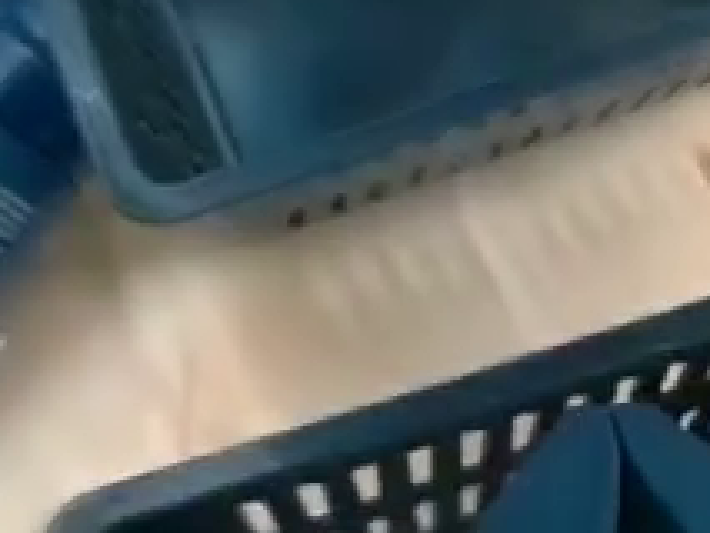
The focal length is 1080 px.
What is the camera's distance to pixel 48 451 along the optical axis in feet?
0.585

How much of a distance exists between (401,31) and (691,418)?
8.9 centimetres

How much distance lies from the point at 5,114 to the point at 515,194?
0.083 metres

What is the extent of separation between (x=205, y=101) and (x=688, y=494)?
133mm

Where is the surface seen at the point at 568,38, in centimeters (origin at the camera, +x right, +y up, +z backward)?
(4.0, 4.2, -19.7)

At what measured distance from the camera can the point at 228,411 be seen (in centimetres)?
18.0

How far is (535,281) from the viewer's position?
0.606 ft

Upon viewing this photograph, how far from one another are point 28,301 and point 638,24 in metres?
0.118

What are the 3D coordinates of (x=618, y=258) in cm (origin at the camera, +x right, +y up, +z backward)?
(4.7, 0.1, -18.6)

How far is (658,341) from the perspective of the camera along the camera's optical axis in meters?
0.127

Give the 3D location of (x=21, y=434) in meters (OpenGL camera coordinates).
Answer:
(-0.051, -0.026, -0.179)

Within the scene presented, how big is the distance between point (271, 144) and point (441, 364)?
0.048 meters

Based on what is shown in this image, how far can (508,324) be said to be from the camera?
182 millimetres

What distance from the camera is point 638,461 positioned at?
0.087 metres

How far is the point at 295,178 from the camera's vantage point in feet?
0.439

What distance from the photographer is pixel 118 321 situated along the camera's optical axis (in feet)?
0.607

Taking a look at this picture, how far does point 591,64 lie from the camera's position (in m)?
0.140

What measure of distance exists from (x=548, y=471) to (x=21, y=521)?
113mm
